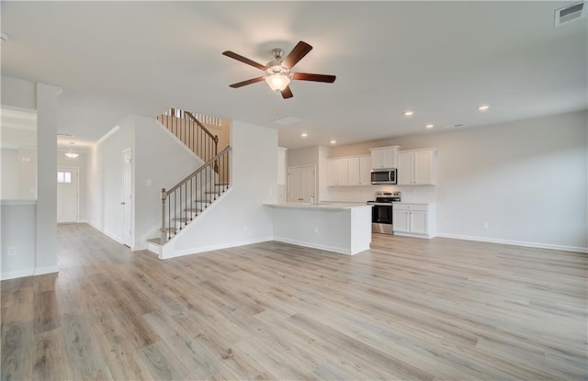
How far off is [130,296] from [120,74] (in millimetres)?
2844

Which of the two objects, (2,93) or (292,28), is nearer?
(292,28)

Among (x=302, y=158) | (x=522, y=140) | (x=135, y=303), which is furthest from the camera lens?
(x=302, y=158)

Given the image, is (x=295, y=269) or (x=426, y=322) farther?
(x=295, y=269)

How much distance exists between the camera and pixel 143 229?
550 centimetres

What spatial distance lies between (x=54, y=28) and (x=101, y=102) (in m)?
2.38

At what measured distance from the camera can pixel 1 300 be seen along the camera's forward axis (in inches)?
115

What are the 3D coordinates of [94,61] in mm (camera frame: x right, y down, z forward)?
(-2401, -1546, 3123)

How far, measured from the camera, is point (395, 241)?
6.29 metres

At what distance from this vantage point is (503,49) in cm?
288

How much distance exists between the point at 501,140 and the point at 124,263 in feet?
27.2

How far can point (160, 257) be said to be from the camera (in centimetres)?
475

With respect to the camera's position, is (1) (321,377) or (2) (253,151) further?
(2) (253,151)

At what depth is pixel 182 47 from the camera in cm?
280

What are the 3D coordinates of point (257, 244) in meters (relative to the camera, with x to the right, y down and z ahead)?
(-0.84, 1.25, 6.01)

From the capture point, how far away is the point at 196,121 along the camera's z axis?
6.87 metres

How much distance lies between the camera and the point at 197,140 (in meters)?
7.25

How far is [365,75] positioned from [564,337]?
3359 millimetres

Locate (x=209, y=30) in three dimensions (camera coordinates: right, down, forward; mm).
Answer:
(-821, -1544, 2510)

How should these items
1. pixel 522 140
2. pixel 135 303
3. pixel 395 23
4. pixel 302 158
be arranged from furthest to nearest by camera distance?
pixel 302 158
pixel 522 140
pixel 135 303
pixel 395 23

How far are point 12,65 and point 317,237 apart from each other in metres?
5.32

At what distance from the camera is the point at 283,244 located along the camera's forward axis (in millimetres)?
6023

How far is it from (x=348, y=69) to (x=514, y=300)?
333cm
